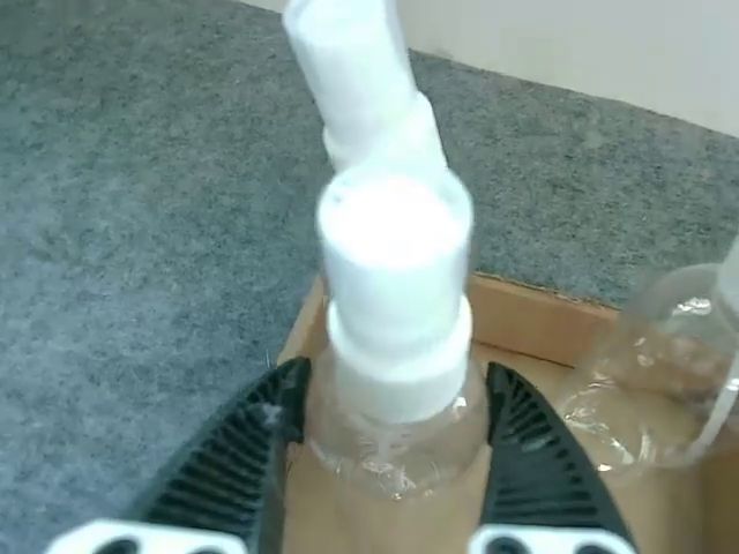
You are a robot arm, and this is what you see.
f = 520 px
**Which of pixel x=44, y=317 and pixel x=223, y=69 is the camera farther from?**
pixel x=223, y=69

**Please tell me the depth of pixel x=703, y=137 as seen from the camera.**
~10.6 inches

**What's the distance from my viewpoint to pixel x=612, y=55?**
~10.5 inches

**Can you tell if pixel x=561, y=354 is closer to the camera than pixel x=313, y=143? (yes/no)**
yes

